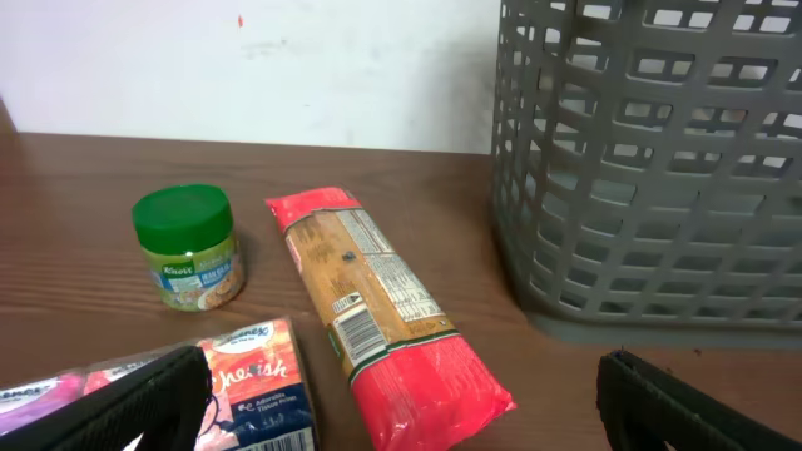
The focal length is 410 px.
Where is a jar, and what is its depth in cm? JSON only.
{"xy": [182, 213], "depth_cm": 29.0}
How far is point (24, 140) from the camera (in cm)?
57.7
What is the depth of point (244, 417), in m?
0.198
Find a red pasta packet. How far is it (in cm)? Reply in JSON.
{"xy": [430, 395], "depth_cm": 23.8}
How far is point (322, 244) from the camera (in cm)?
35.8
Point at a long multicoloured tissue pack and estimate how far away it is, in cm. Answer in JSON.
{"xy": [260, 415], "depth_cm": 20.1}
